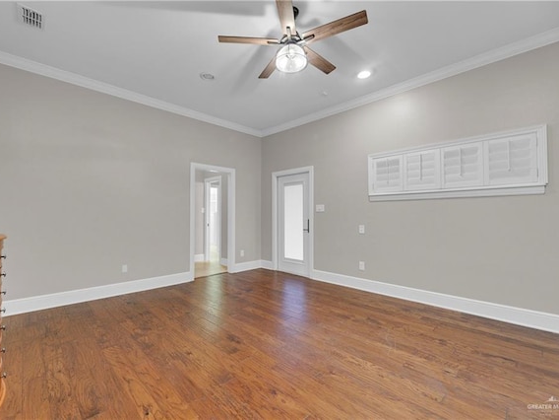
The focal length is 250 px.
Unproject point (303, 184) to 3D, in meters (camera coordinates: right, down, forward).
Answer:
(0.48, -0.51, 5.18)

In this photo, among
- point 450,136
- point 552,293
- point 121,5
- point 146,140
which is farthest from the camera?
point 146,140

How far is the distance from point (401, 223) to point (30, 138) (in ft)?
16.8

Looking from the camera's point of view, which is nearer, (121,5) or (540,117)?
(121,5)

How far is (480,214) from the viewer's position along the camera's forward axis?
3196 mm

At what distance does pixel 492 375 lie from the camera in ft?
6.69

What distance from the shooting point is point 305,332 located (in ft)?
8.76

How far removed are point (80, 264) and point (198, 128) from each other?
2.95m

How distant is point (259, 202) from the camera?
590cm

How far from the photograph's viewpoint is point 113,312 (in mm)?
3105

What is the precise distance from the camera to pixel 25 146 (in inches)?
119

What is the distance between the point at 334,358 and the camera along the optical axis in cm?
221

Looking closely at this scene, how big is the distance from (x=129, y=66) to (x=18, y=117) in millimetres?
1484

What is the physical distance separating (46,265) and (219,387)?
2960mm

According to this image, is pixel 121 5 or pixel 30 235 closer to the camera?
pixel 121 5

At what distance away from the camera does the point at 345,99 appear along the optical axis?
428cm

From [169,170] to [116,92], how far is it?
4.49 ft

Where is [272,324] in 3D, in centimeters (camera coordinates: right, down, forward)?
(-9, 129, 284)

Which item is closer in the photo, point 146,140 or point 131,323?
point 131,323

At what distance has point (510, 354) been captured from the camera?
7.65 feet

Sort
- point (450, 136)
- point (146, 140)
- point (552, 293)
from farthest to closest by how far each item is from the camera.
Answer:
point (146, 140) > point (450, 136) > point (552, 293)

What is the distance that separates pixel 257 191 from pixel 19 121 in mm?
3998

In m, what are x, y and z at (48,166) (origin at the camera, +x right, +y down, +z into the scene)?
(-3.04, -0.58, 3.19)
